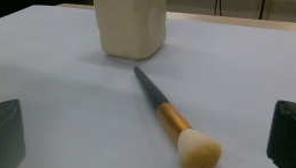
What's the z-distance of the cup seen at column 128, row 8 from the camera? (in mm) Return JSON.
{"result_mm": 311}
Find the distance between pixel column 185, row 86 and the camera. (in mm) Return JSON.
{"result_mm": 297}
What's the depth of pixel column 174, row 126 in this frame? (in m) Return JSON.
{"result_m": 0.217}
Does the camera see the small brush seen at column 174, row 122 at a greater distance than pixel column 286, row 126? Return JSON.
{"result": true}
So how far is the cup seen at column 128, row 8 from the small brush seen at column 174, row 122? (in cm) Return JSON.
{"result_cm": 16.2}
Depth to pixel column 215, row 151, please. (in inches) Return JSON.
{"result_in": 7.1}
